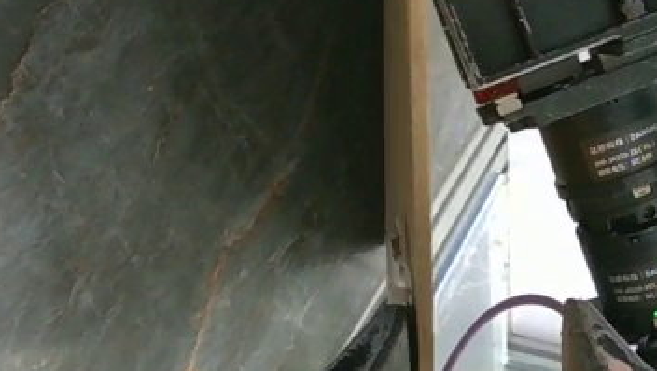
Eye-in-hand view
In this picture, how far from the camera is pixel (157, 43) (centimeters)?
26.4 cm.
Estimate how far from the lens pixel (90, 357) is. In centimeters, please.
26.2 cm.
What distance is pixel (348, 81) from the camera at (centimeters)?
37.8 cm.
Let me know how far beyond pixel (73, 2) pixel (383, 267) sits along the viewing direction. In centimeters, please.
22.6 cm.
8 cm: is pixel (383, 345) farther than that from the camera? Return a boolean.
True
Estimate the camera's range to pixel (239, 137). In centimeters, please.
31.1 cm.
